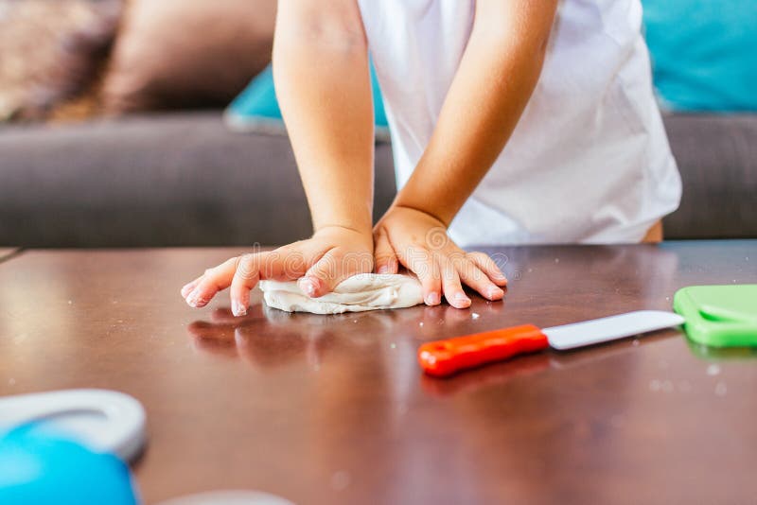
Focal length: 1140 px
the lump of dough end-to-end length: 4.1 inches
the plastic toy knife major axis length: 5.8 inches
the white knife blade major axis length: 3.0 inches
